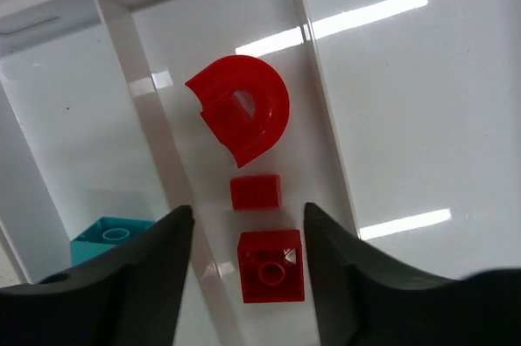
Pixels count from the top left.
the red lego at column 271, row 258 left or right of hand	right
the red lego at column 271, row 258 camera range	0.172 metres
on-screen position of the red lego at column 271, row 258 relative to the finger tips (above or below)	below
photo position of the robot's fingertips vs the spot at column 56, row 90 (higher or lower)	lower
